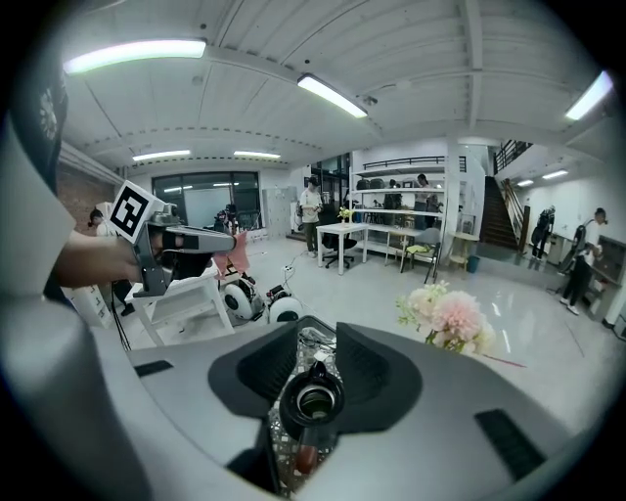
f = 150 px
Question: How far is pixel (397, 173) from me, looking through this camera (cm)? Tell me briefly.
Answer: From the viewpoint of this photo, pixel (397, 173) is 265.0 cm away.

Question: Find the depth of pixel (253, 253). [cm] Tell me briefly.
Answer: Along the camera's viewing axis, pixel (253, 253) is 362.4 cm out.

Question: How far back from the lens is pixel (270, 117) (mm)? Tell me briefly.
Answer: The range from the camera to pixel (270, 117) is 2103 mm.

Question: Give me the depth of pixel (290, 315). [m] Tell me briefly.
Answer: The depth of pixel (290, 315) is 1.094 m.

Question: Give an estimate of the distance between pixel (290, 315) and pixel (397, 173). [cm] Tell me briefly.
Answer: Straight-line distance, pixel (290, 315) to pixel (397, 173): 324.2 cm.

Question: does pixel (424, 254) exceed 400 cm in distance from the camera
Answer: No

